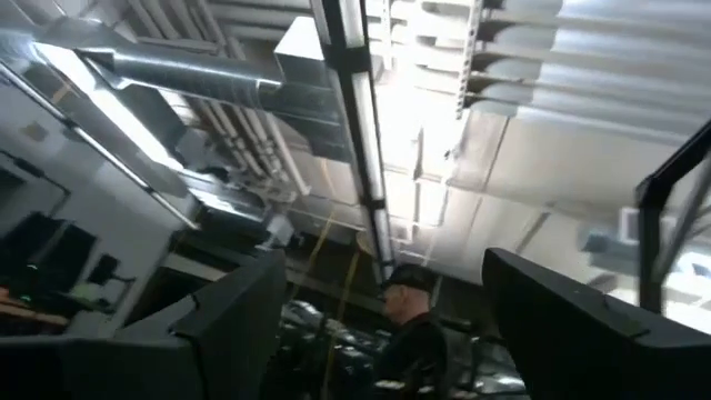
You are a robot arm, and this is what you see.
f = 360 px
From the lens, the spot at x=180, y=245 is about 506 centimetres away.
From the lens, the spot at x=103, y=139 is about 370 centimetres away.
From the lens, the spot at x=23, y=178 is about 334 centimetres away.
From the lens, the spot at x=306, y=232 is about 512 centimetres away.
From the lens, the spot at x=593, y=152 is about 226 centimetres away.
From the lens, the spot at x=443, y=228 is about 370 centimetres away.
